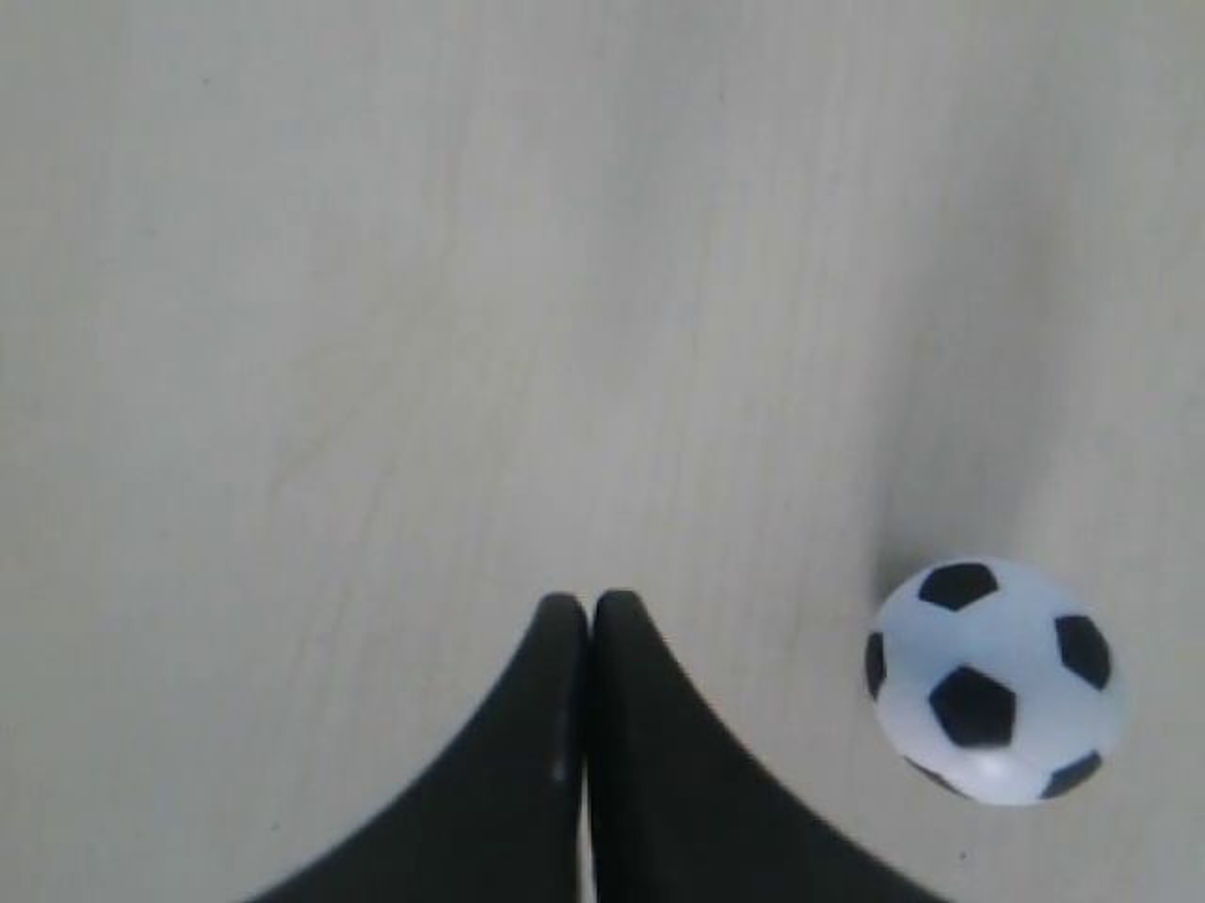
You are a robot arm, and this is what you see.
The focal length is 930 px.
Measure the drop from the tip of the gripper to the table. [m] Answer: 0.024
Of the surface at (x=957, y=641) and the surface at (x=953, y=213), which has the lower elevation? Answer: surface at (x=953, y=213)
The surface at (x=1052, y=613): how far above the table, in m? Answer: 0.028
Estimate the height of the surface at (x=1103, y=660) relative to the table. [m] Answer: 0.032
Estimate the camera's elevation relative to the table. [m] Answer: 0.140
